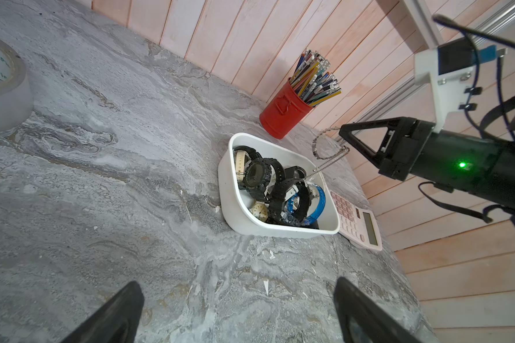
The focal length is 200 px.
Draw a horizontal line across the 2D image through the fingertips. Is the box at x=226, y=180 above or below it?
Above.
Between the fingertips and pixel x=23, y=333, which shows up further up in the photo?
The fingertips.
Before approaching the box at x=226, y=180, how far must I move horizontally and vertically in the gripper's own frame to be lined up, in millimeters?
Left 17 mm, down 51 mm.
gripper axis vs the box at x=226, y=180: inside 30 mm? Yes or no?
No.
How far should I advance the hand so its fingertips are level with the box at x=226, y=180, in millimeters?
201 mm.
